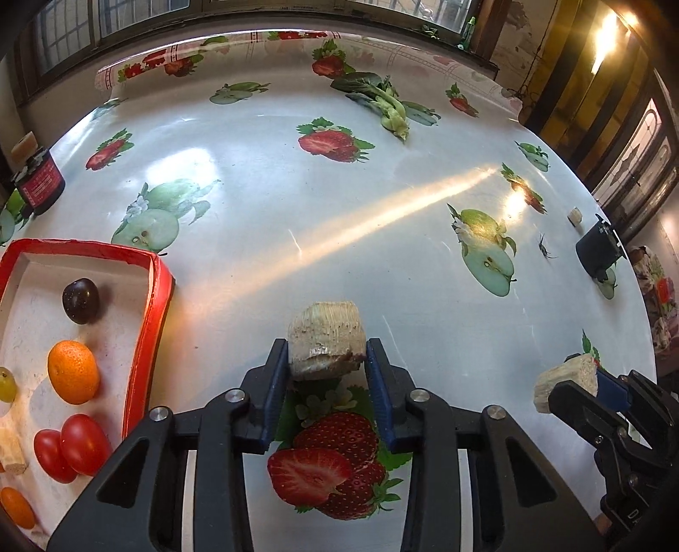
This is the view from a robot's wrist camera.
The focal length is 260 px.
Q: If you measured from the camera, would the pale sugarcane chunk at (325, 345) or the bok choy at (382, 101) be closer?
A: the pale sugarcane chunk
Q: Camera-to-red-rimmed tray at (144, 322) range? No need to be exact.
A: about 0.10 metres
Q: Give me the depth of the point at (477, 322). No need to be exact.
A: about 0.15 metres
